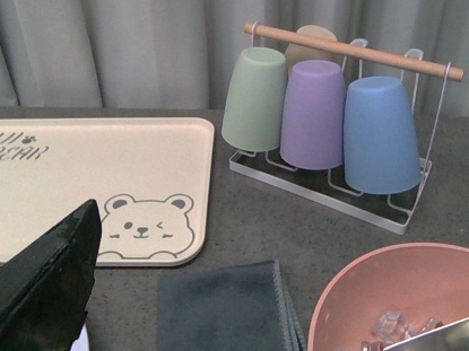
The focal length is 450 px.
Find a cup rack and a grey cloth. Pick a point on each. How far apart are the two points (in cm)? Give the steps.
Cup rack: at (324, 189), depth ≈ 53.9 cm
Grey cloth: at (227, 319), depth ≈ 39.2 cm
Offset across the image ≈ 14.4 cm
Depth offset = 53.9 - 39.2 = 14.7 cm
Straight-line distance = sqrt(offset across the image^2 + depth offset^2) = sqrt(14.4^2 + 14.7^2) = 20.6 cm
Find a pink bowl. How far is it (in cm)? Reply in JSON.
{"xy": [425, 280], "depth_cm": 35.7}
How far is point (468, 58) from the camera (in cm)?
68.1
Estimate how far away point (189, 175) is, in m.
0.578
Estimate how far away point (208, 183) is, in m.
0.556
